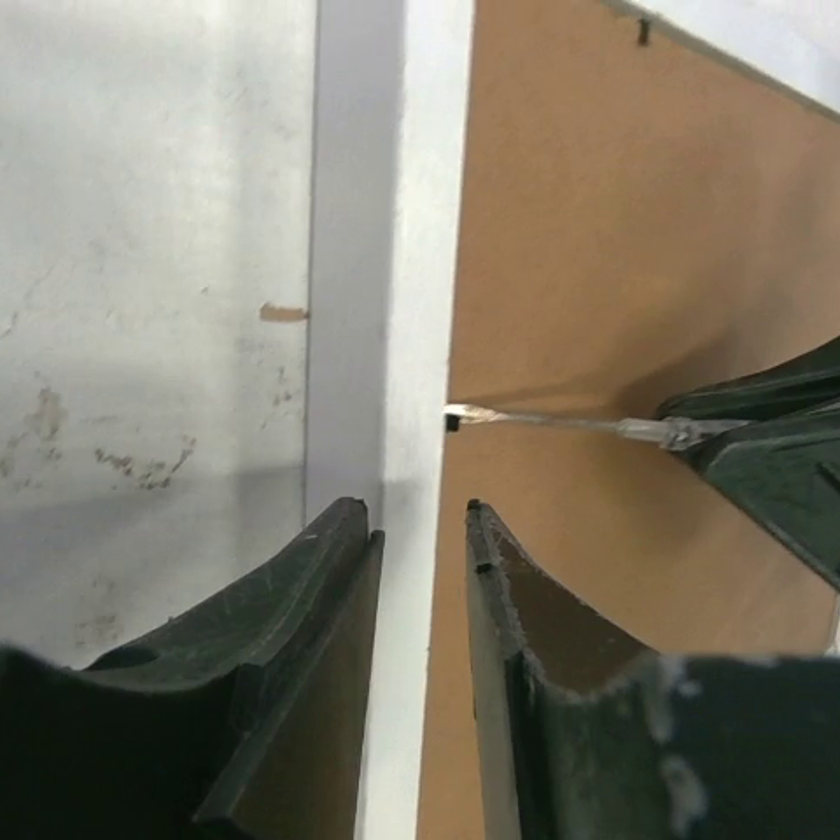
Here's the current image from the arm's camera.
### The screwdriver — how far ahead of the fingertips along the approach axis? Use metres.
0.050 metres

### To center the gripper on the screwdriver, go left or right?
right

